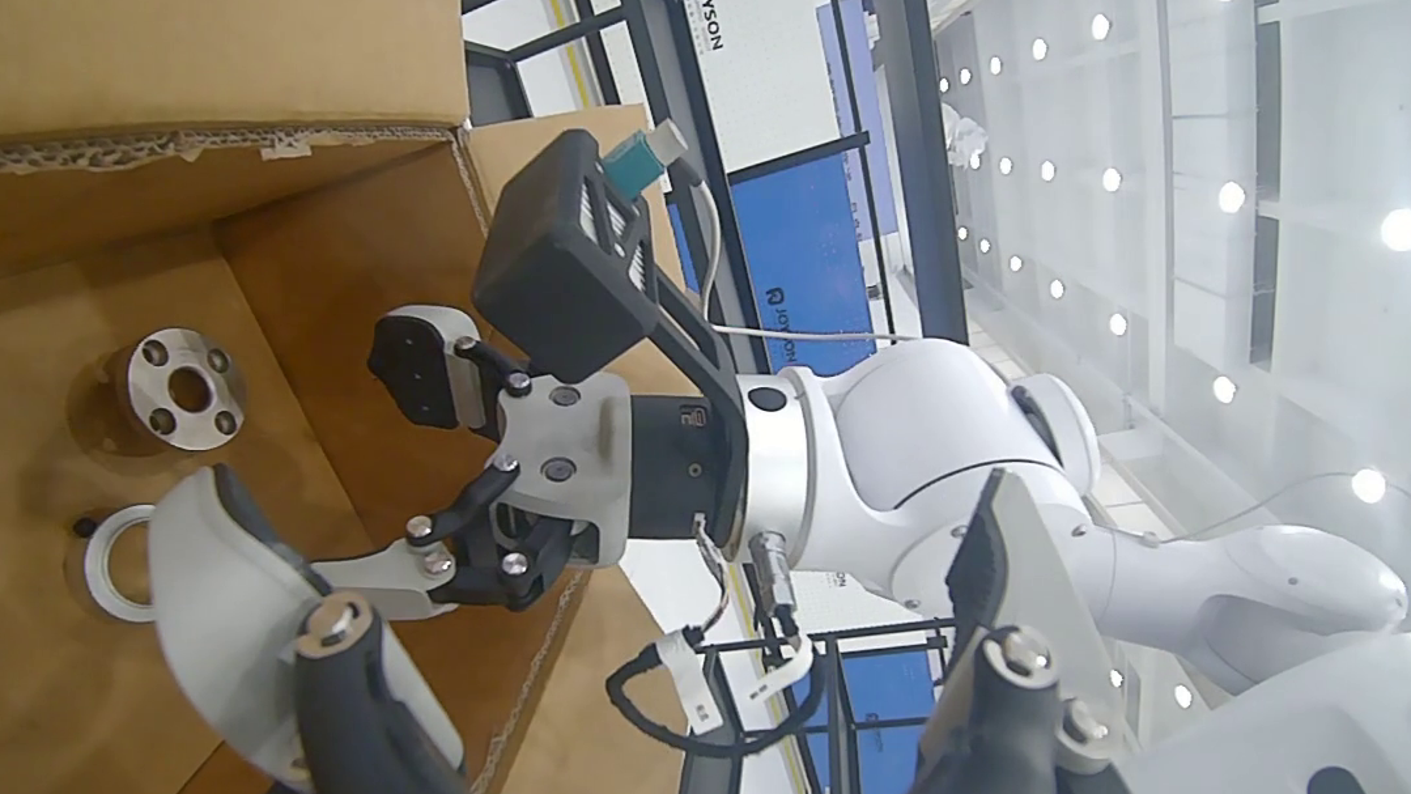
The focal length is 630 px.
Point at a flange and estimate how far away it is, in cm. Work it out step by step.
Pixel: (173, 390)
Edges: (164, 328), (194, 453)
Size in pixels = sqrt((194 - 164)^2 + (453 - 328)^2) = 129 px
Actual size ≈ 5.6 cm
Depth = focal length * actual size / size in pixels = 630 * 5.6 / 129 = 27.3 cm
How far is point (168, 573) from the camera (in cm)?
8.1
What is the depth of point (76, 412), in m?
0.243
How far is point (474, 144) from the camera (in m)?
0.290
